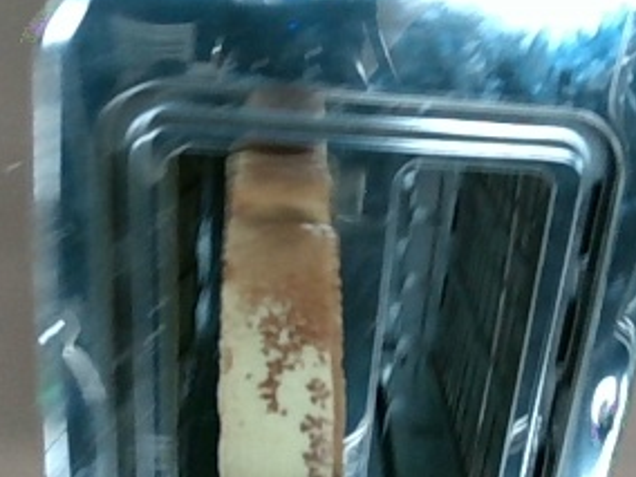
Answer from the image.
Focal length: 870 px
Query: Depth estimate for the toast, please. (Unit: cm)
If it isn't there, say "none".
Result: roughly 13.2 cm
